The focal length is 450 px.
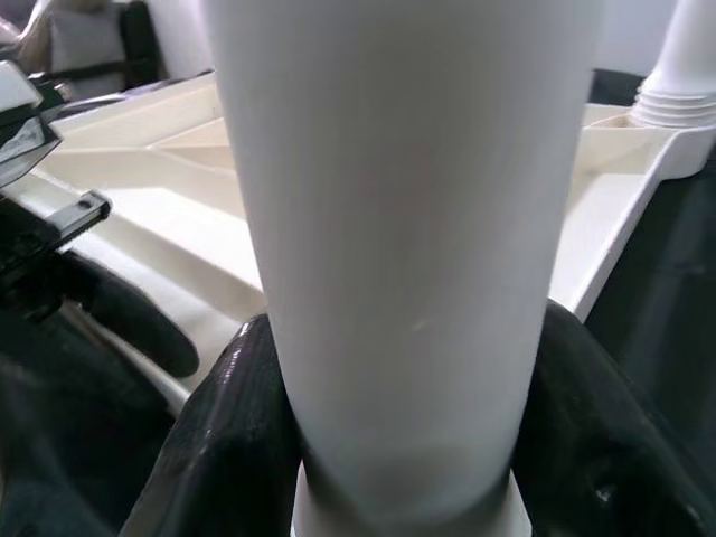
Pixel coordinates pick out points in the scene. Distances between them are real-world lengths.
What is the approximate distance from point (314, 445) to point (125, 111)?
0.440 m

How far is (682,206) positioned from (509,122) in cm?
29.2

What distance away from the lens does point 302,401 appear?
0.196 feet

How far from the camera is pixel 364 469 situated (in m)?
0.059

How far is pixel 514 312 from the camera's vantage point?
5.3 centimetres

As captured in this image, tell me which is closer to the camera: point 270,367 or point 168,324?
point 270,367

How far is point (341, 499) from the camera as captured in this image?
63mm

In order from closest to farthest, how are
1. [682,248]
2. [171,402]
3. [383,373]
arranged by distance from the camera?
[383,373] < [171,402] < [682,248]

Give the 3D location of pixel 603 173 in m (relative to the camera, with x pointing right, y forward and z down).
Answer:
(0.157, 0.289, -0.057)

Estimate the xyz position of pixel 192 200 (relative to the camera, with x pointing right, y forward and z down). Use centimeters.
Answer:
(-10.9, 29.9, -4.1)

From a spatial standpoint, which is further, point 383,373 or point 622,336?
point 622,336

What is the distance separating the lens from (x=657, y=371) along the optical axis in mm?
181

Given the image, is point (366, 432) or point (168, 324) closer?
point (366, 432)

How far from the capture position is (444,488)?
0.059 m

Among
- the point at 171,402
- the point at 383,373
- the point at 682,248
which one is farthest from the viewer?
the point at 682,248

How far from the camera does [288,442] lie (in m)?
0.061

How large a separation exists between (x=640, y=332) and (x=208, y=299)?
0.656 ft

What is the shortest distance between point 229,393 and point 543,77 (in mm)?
54

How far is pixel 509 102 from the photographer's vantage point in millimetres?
49

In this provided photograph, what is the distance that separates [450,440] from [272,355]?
0.027m

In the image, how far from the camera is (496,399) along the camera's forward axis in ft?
0.184

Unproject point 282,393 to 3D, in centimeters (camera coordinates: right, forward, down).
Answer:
(-1.0, 6.2, 1.8)

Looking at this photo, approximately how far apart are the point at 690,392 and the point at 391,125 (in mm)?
184
